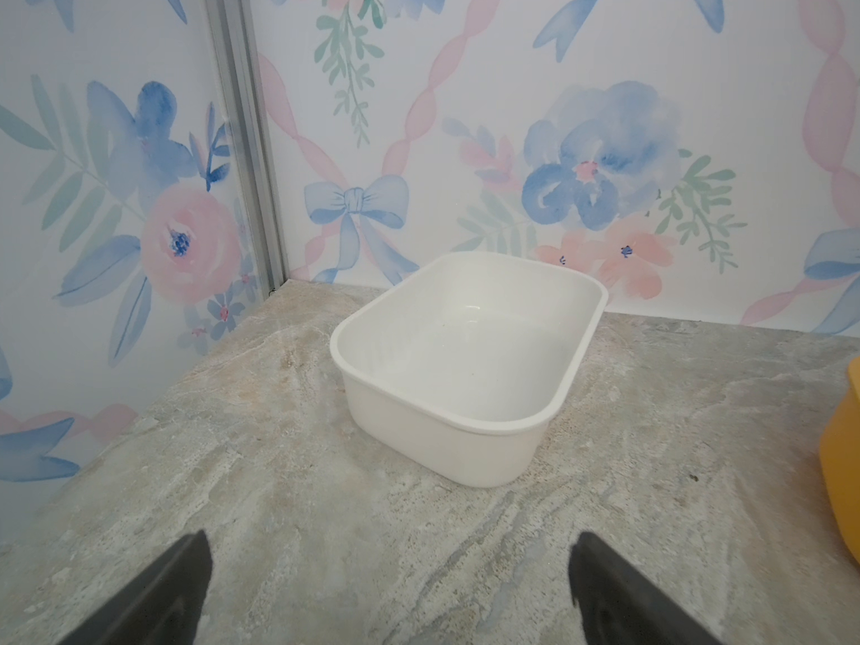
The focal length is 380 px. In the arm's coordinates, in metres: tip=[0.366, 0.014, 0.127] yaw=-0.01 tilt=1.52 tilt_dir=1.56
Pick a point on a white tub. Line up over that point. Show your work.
White tub: at (465, 365)
Spot straight below the gripper: below the image
Error right in the image ≈ 0.073 m
Error up in the image ≈ 0.241 m
Image right, in the arm's axes = (cos(yaw), sin(yaw)) = (cos(-0.01), sin(-0.01)) = (1.000, -0.010)
Image up, in the arm's axes = (-sin(yaw), cos(yaw)) = (0.010, 1.000)
Move = error right × image right + error up × image up = 0.073 × (1.000, -0.010) + 0.241 × (0.010, 1.000) = (0.075, 0.240) m
Goal = tip + move = (0.366, 0.014) + (0.075, 0.240) = (0.441, 0.254) m
Distance to move = √(0.075² + 0.240²) = 0.251 m
Lined up already (within 0.02 m)? 0.251 ≥ 0.02, so no
